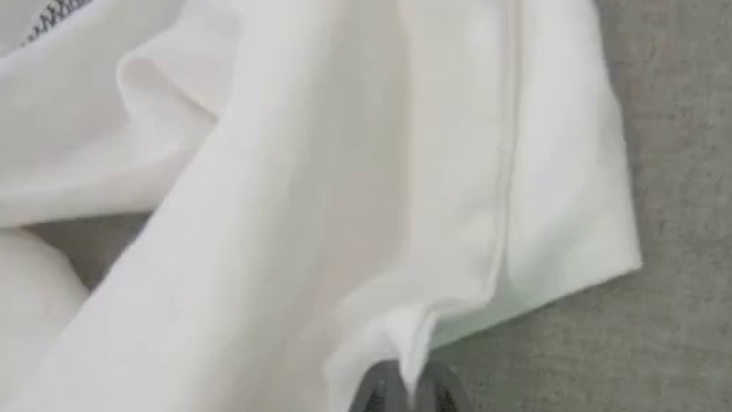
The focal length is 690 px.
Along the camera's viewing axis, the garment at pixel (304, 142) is 12.3 centimetres out.
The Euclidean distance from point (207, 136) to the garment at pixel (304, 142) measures 2.0 centimetres.
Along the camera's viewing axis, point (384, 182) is 13.1 centimetres out.
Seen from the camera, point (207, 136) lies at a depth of 13.1 centimetres.
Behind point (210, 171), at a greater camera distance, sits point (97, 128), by 2.7 centimetres.
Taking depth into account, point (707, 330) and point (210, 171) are 9.3 centimetres apart.
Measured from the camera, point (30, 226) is 15.3 centimetres away.
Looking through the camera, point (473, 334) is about 12.6 centimetres away.
